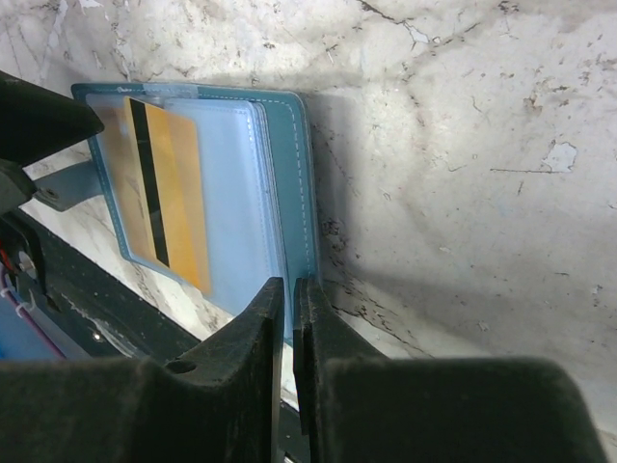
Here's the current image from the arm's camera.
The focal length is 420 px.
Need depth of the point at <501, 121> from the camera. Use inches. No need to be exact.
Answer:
4 in
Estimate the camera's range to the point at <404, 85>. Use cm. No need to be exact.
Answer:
12 cm
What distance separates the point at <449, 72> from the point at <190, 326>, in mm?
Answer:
209 mm
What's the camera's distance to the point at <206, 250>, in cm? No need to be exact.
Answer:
19 cm
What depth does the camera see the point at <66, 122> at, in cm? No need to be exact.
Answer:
19 cm
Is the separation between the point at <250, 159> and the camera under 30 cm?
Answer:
yes
